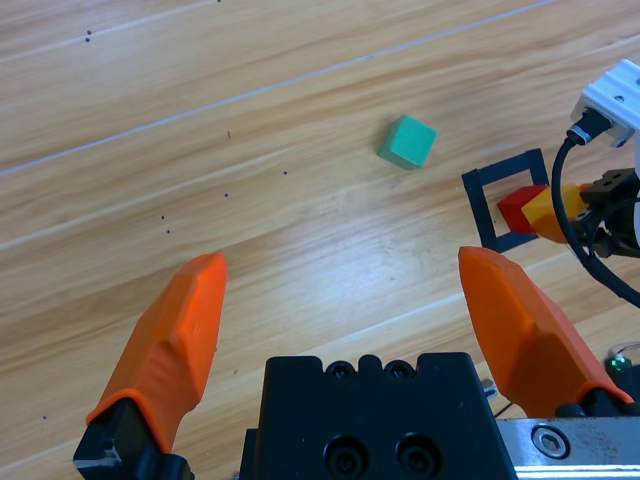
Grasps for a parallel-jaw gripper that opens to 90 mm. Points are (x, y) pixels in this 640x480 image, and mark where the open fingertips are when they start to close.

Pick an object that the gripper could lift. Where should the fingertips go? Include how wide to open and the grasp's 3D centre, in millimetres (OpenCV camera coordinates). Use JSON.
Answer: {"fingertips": [[386, 179], [418, 111]], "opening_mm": 81, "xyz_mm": [90, -105, 424]}

